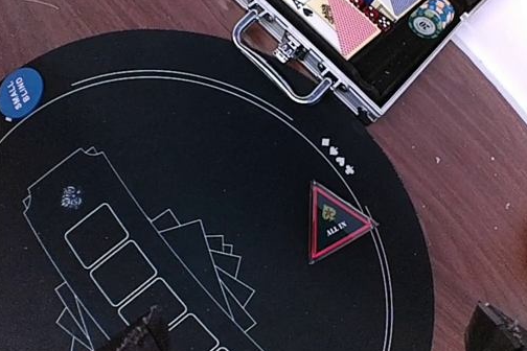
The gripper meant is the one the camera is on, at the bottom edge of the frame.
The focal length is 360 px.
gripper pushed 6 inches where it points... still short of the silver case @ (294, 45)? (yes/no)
Yes
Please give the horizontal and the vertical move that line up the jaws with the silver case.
Left by 0.9 inches, up by 1.7 inches
